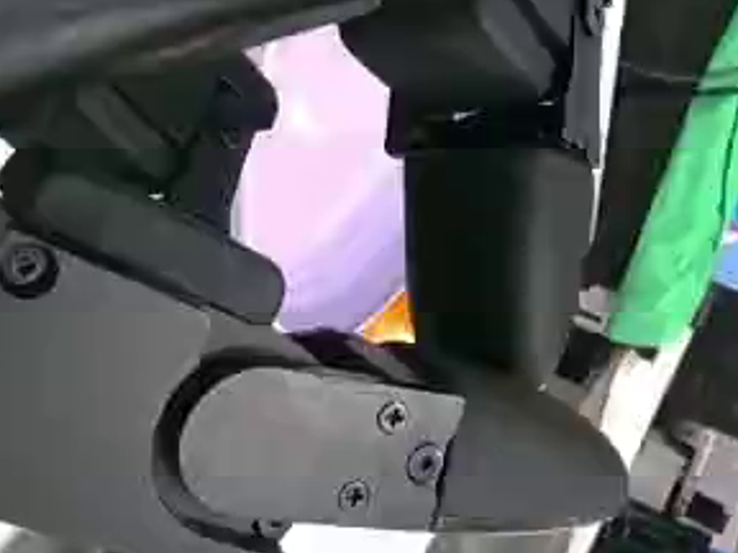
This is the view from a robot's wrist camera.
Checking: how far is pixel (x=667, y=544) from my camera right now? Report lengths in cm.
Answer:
463.2 cm.
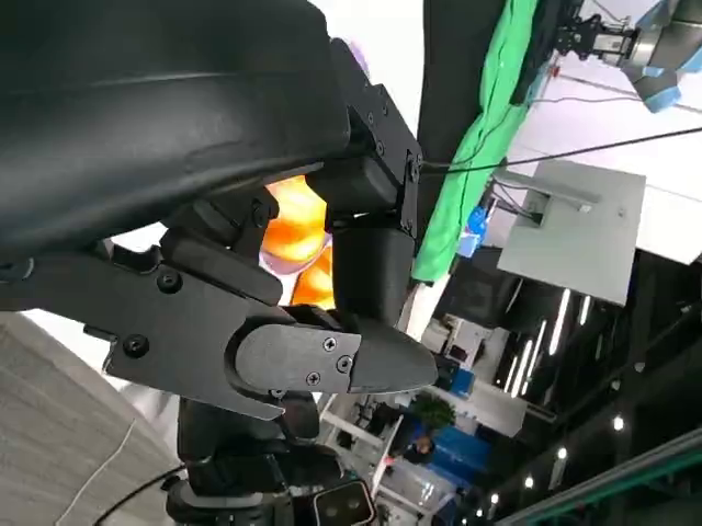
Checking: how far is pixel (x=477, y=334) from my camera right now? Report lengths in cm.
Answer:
543.7 cm.
